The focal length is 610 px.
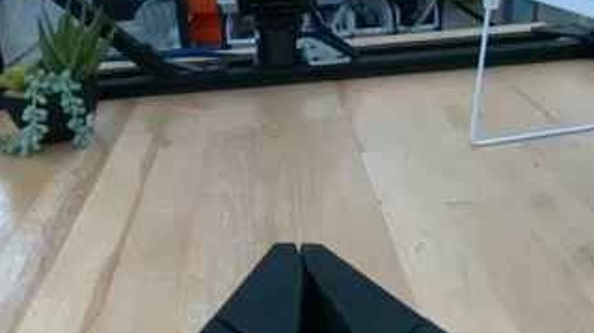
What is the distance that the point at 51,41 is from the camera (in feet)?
1.939

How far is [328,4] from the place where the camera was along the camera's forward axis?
230.6 cm

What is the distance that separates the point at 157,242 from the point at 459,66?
463 mm

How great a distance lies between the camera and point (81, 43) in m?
0.600

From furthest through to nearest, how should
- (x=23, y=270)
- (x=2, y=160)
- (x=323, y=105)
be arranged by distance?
(x=323, y=105)
(x=2, y=160)
(x=23, y=270)

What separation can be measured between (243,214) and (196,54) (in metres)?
0.435

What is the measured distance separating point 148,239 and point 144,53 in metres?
0.352

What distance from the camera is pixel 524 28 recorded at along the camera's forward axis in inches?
31.76

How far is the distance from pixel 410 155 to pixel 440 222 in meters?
0.112

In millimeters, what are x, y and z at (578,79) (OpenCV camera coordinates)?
(304, -96, 687)

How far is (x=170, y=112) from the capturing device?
2.222 ft

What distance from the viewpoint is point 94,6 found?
68.6 cm

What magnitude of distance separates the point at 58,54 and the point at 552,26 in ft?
1.975

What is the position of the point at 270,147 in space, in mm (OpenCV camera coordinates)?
(-26, -18, 567)

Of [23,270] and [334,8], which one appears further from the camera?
[334,8]

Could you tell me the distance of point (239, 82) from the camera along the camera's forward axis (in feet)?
2.398

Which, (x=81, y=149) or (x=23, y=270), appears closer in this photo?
(x=23, y=270)

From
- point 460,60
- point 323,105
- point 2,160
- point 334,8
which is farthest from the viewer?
point 334,8

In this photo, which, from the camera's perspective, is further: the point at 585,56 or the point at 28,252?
the point at 585,56

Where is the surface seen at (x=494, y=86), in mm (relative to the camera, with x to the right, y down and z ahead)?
(213, -88, 681)

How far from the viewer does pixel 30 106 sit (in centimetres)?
57.1

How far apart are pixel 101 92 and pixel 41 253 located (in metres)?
0.350

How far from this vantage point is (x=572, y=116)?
591 mm
